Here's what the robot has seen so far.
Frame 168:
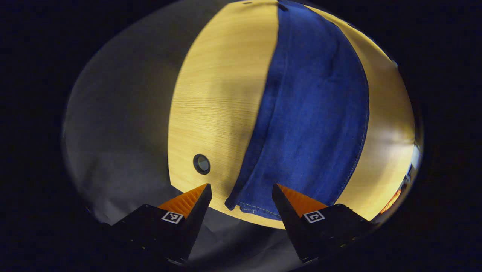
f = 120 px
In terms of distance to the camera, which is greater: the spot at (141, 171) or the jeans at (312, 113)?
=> the spot at (141, 171)
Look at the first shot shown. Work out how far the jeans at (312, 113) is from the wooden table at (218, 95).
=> 21.3 centimeters
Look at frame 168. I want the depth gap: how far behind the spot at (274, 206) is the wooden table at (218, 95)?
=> 4.6 centimeters
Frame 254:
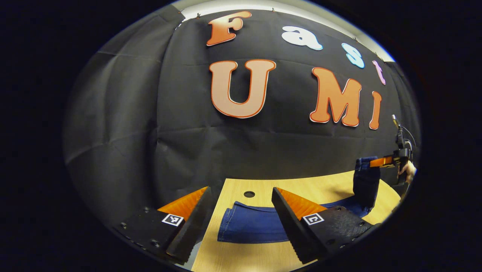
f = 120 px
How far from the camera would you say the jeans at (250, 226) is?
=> 30.9 centimeters
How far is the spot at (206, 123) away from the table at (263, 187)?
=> 49.0 centimeters
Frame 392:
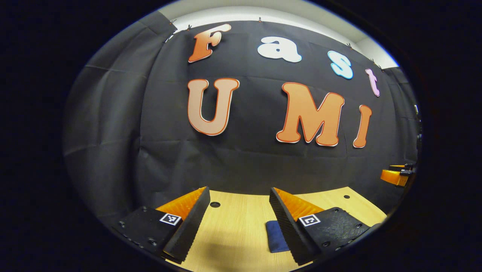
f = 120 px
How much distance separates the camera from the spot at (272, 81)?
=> 51.5 centimeters
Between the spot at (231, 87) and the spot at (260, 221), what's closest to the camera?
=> the spot at (260, 221)
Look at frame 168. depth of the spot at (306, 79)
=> 18.1 centimeters
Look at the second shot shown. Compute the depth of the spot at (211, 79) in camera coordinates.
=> 53.2 centimeters
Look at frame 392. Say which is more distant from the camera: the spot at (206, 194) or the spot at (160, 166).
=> the spot at (160, 166)
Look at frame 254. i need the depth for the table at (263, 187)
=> 60.5 centimeters
